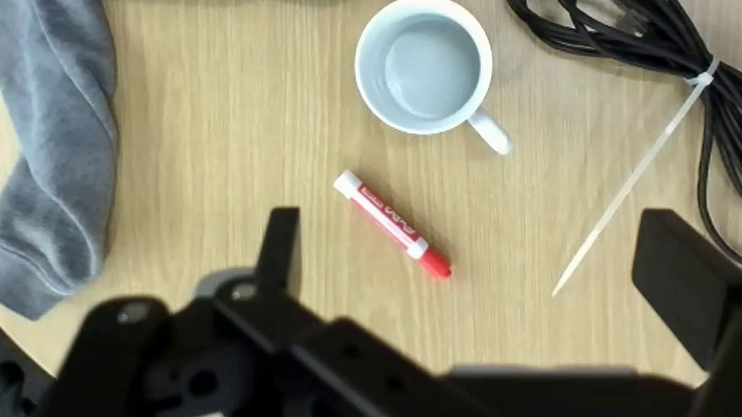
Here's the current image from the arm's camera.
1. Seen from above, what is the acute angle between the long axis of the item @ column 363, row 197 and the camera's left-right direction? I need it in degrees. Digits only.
42
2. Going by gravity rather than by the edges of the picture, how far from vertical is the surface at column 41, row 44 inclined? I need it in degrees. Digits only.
76
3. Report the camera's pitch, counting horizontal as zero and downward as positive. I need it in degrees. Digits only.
76
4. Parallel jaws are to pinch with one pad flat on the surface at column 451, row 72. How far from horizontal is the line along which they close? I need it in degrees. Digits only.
85
